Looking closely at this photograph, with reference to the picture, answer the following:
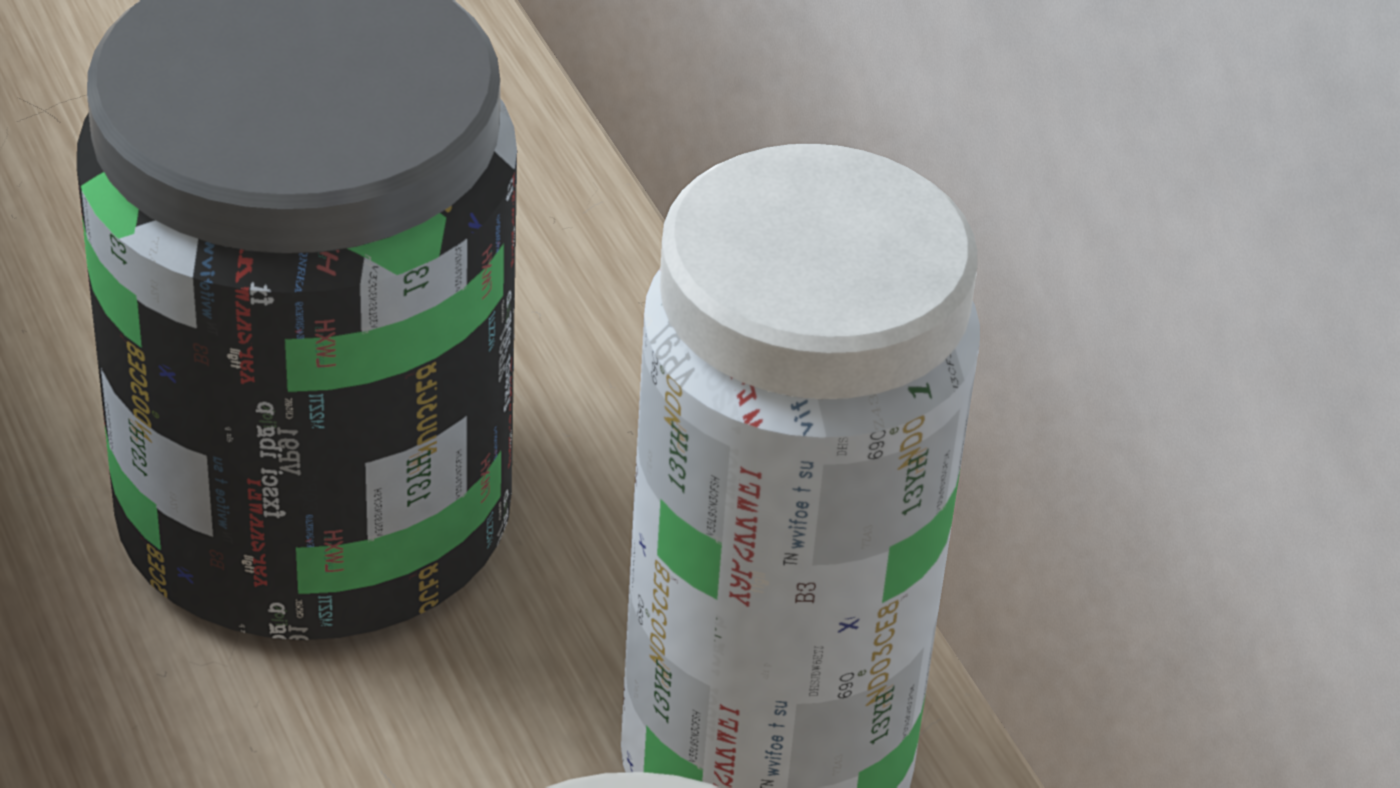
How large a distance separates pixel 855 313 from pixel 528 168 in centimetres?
26.8

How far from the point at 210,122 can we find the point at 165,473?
0.08 meters

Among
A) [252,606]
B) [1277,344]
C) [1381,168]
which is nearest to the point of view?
[252,606]

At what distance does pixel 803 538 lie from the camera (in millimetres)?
570

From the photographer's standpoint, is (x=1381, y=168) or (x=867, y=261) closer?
(x=867, y=261)

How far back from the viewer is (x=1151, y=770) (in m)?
1.03

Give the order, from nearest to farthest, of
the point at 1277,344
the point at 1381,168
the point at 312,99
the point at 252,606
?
the point at 312,99 → the point at 252,606 → the point at 1381,168 → the point at 1277,344

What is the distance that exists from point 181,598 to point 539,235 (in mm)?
153

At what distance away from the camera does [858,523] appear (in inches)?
22.44

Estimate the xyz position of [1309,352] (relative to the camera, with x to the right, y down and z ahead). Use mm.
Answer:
(169, -12, 872)

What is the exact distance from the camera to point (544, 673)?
2.225 feet

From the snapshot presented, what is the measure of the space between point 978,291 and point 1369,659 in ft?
0.75

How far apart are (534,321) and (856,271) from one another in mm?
216

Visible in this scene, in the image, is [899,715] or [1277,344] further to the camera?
[1277,344]

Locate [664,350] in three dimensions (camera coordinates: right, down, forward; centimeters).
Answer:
(-0.6, -0.8, 56.5)

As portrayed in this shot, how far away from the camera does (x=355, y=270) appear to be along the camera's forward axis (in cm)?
60.7

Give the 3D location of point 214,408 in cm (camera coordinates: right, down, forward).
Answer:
(-9.7, 0.3, 62.9)

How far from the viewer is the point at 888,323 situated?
545mm

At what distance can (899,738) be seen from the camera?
0.63 metres

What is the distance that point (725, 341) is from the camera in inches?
21.57

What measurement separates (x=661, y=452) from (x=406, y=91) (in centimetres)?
9.7

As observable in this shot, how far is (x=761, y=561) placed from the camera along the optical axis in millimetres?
576

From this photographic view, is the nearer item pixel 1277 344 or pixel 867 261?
pixel 867 261
